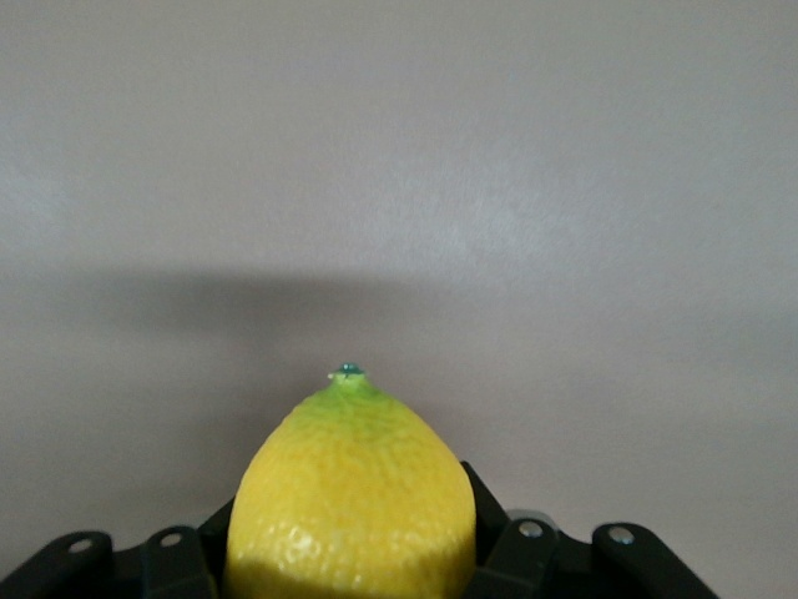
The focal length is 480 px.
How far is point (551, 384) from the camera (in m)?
0.247
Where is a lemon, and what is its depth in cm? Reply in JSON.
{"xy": [353, 508], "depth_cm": 10.8}
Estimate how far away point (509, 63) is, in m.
0.233
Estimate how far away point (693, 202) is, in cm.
24.2
